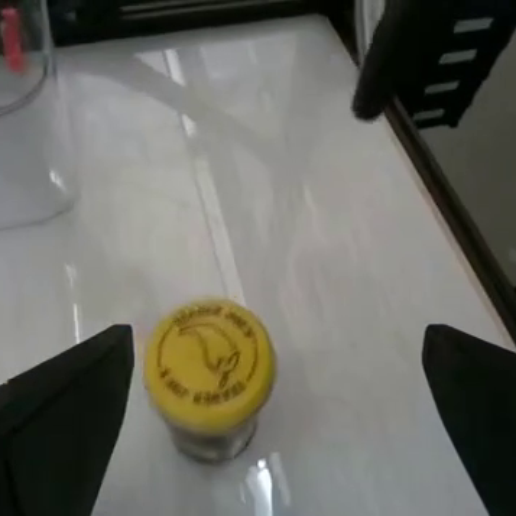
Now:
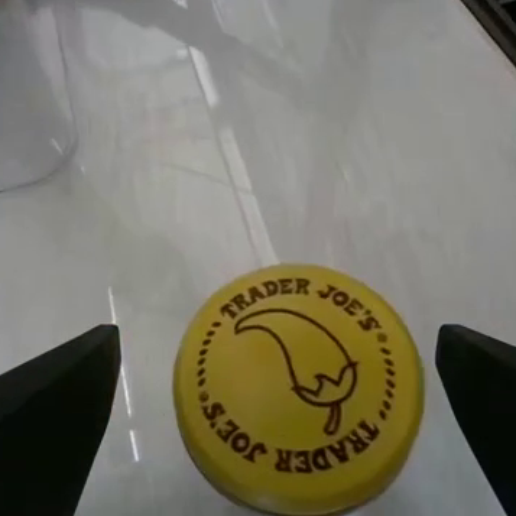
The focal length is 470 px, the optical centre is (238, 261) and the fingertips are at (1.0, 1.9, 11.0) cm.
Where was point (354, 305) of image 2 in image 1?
[243, 324]
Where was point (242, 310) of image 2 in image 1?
[184, 322]
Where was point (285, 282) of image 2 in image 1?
[208, 308]
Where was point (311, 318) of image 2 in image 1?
[219, 329]
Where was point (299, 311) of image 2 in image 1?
[214, 325]
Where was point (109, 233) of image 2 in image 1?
[97, 262]
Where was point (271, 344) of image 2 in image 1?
[198, 341]
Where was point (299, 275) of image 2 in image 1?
[217, 304]
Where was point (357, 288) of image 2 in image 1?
[247, 314]
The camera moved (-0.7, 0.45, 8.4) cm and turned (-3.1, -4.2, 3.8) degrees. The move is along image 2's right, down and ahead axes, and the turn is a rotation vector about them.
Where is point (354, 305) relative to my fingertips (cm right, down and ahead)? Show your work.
In image 1: (243, 324)
Lens distortion: small
Corrected for the turn = (243, 324) rotated by (3.1, 4.2, -3.8) degrees = (281, 297)
Parallax in x = 281 − 354 = -73 px
Pixels from centre = 281 − 238 = 43 px
Depth = (focal length × move right − pixels from centre × move ahead) ÷ parallax = (470 × (-0.7) − 43 × 8.4) ÷ (-73) = (-329 − 361.2) ÷ (-73) = -690.2 ÷ (-73) = 9.5 cm
Right of the camera = (x − centre x) × depth ÷ focal length = (354 − 238) × 9.5 ÷ 470 = 2.3 cm
Down from the camera = (y − centre y) × depth ÷ focal length = (305 − 261) × 9.5 ÷ 470 = 0.9 cm
Offset = (right, down, depth) − fingertips = (2.3, 0.9, 9.5) − (1.0, 1.9, 11.0) = (1.3, -1.0, -1.5) cm
Between the fingers? maybe
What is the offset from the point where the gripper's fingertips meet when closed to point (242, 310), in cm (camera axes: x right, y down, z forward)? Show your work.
In image 1: (184, 322)
Lens distortion: small
Corrected for the turn = (184, 322) rotated by (3.1, 4.2, -3.8) degrees = (222, 298)
Parallax in x = 222 − 242 = -20 px
Pixels from centre = 222 − 238 = -16 px
Depth = (focal length × move right − pixels from centre × move ahead) ÷ parallax = (470 × (-0.7) − (-16) × 8.4) ÷ (-20) = (-329 − (-134.4)) ÷ (-20) = -194.6 ÷ (-20) = 9.7 cm
Right of the camera = (x − centre x) × depth ÷ focal length = (242 − 238) × 9.7 ÷ 470 = 0.1 cm
Down from the camera = (y − centre y) × depth ÷ focal length = (310 − 261) × 9.7 ÷ 470 = 1.0 cm
Offset = (right, down, depth) − fingertips = (0.1, 1.0, 9.7) − (1.0, 1.9, 11.0) = (-0.9, -0.9, -1.3) cm
Between the fingers? maybe
